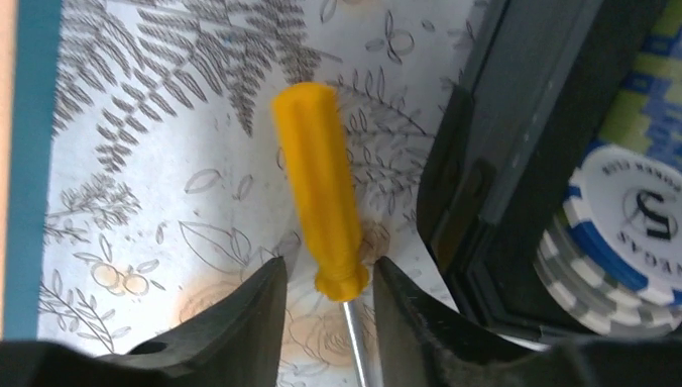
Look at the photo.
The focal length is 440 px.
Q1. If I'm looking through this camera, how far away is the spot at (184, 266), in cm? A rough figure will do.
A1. It's 15 cm away.

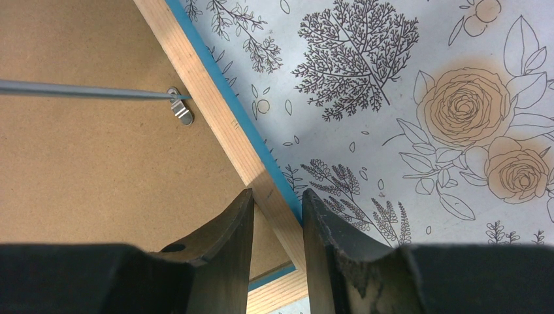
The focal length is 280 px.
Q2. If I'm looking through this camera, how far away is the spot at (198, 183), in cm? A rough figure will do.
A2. It's 16 cm away.

